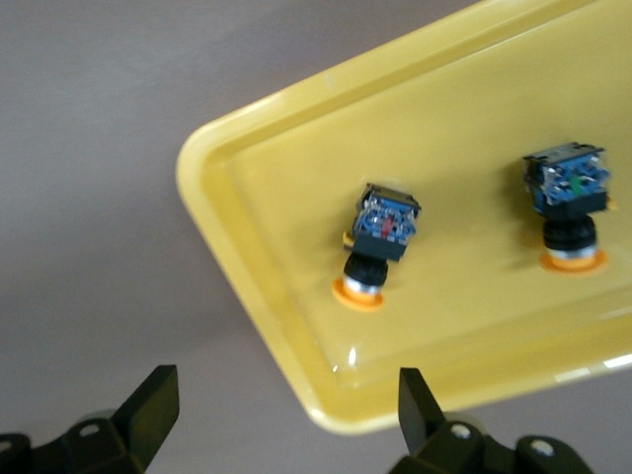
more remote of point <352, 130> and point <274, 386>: point <274, 386>
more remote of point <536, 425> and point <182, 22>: point <536, 425>
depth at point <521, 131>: 238 millimeters
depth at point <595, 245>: 236 millimeters
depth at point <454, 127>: 239 millimeters
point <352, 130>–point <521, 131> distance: 107 millimeters
